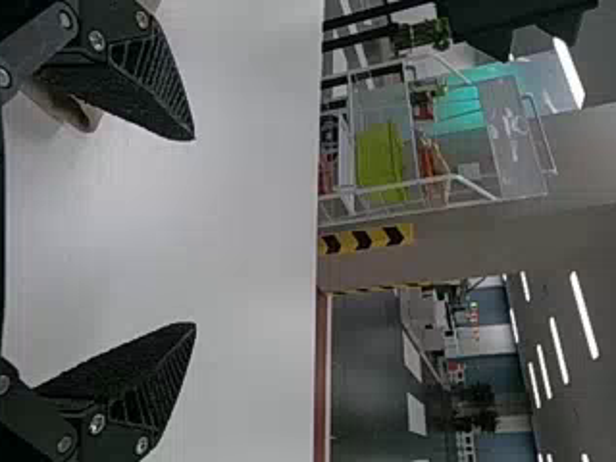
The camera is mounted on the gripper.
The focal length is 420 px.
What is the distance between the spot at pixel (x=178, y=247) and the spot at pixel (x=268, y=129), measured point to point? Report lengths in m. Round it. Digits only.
0.28
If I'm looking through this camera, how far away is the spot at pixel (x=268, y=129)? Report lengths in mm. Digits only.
595
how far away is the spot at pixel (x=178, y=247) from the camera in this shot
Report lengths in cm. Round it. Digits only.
38
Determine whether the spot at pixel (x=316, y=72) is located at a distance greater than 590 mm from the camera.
Yes
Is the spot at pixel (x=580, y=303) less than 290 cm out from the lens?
No
